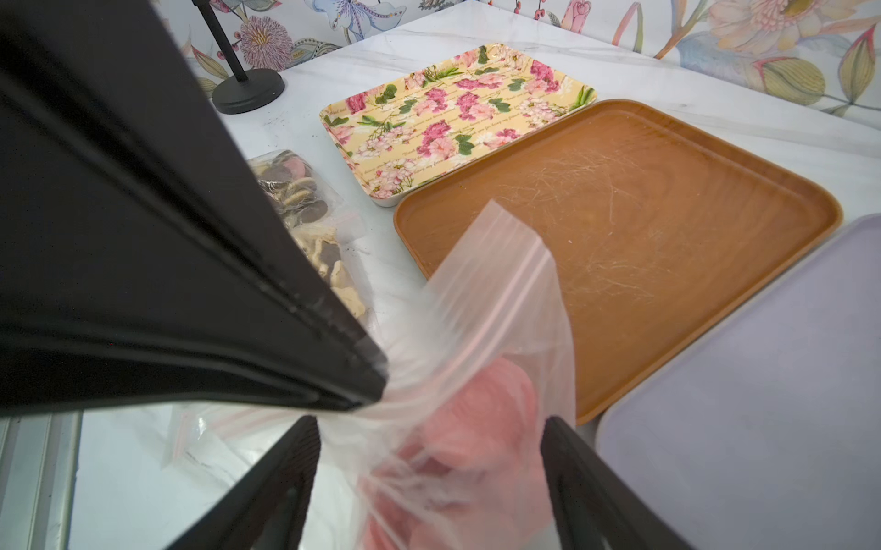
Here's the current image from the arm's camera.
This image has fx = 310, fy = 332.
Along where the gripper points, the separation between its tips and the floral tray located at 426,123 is 0.36 m.
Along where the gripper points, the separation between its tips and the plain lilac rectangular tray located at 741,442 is 0.05 m.
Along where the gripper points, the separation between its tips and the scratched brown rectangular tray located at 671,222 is 0.18 m.
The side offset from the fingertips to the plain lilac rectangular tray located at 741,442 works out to 0.17 m right.
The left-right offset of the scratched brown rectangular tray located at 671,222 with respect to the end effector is 0.20 m right.
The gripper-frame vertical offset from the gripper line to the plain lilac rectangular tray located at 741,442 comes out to 0.07 m down.
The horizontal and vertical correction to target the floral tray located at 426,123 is 0.01 m left and 0.06 m up.
